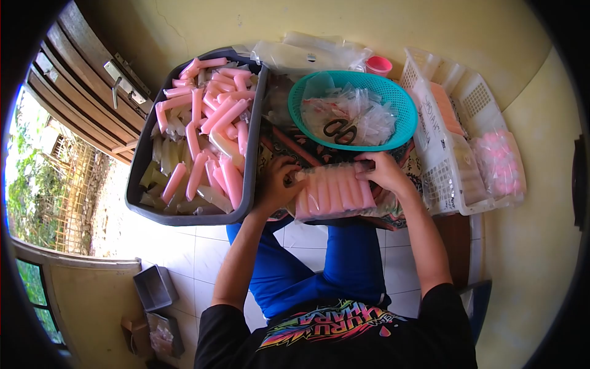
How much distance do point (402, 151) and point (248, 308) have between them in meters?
1.31

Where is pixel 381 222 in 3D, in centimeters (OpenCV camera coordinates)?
(23.6, 11.3, 49.3)

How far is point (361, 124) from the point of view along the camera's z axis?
44.9 centimetres

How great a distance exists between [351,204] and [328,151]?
15.1 cm

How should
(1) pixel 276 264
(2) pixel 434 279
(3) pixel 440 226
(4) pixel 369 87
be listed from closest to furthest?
(2) pixel 434 279 → (4) pixel 369 87 → (1) pixel 276 264 → (3) pixel 440 226

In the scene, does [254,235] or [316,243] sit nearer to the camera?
[254,235]

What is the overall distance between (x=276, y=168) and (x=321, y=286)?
14.14 inches

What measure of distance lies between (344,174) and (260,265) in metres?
0.37

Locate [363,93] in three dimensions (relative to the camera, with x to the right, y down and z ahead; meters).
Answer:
(0.183, -0.247, 0.468)

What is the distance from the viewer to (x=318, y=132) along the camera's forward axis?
1.615ft

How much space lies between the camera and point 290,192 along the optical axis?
1.351 feet

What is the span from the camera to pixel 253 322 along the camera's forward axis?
962 millimetres

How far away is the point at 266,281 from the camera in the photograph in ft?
1.73

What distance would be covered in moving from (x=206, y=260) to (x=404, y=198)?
4.381 ft

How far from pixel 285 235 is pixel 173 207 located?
0.80 m

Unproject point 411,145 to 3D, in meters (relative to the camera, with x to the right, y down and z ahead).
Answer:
(0.323, -0.106, 0.467)

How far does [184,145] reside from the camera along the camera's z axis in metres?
0.43

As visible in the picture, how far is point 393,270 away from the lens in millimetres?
1006

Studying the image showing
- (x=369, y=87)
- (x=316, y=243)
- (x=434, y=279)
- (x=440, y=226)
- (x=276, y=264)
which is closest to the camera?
(x=434, y=279)

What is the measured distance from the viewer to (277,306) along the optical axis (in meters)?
0.46

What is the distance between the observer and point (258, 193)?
1.365 feet

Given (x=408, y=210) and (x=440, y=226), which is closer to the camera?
(x=408, y=210)
